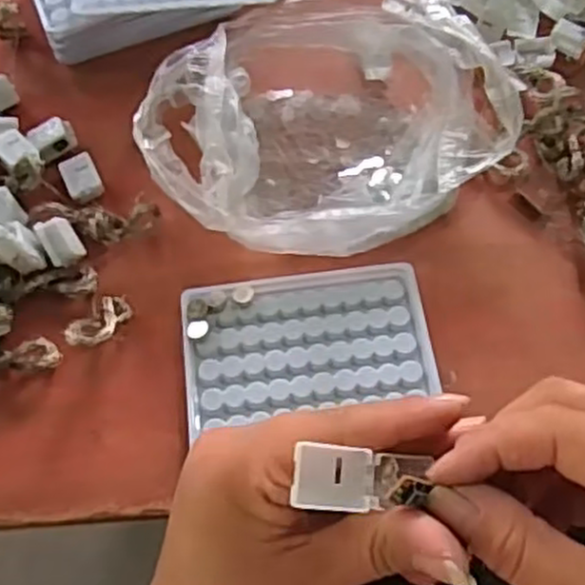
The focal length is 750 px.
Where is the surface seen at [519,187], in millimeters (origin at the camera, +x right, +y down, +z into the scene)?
(140, -64, 453)

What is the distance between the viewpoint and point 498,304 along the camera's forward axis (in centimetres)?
42.5

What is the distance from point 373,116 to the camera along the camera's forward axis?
1.572 feet

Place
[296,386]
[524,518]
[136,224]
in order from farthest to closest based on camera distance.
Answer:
[136,224] → [296,386] → [524,518]

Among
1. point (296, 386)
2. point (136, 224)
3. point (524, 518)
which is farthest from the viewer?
point (136, 224)

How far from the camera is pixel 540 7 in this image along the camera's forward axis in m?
0.499

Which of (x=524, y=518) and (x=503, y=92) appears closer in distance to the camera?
(x=524, y=518)

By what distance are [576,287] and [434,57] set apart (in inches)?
6.35

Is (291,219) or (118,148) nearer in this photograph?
(291,219)

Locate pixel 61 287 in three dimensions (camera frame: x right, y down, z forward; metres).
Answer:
(-0.129, -0.003, 0.427)

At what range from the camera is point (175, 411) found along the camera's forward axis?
1.306 feet

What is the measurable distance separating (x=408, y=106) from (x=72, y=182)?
0.708ft

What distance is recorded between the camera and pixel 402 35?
465mm

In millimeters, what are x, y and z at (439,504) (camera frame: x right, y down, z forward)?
(47, 66, 241)

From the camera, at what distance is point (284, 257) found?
0.436 metres

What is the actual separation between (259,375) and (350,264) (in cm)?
8.8

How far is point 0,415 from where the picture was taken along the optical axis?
0.405 meters

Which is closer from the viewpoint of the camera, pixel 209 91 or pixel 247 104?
pixel 209 91

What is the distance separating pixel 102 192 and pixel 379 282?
0.175 meters

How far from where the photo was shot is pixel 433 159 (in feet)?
1.405

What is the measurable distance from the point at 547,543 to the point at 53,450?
10.24 inches

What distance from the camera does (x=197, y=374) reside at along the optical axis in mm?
400

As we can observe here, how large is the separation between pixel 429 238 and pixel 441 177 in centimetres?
4.2
